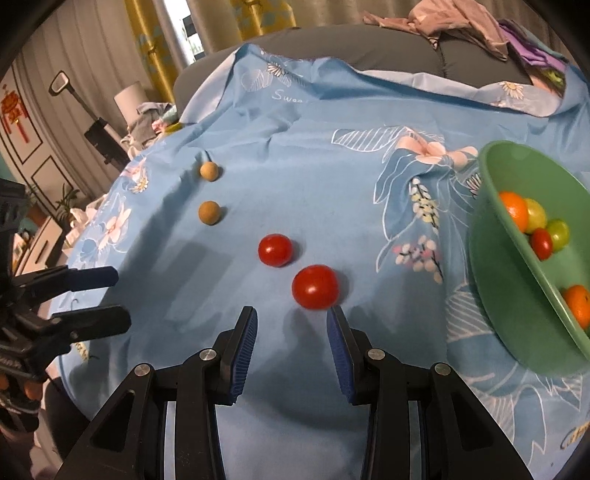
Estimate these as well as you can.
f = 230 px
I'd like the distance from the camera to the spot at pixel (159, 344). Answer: 15.7 centimeters
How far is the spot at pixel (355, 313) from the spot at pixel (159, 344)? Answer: 16.0 centimeters
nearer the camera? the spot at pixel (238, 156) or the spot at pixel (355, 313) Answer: the spot at pixel (355, 313)
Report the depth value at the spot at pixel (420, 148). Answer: 20.7 centimeters
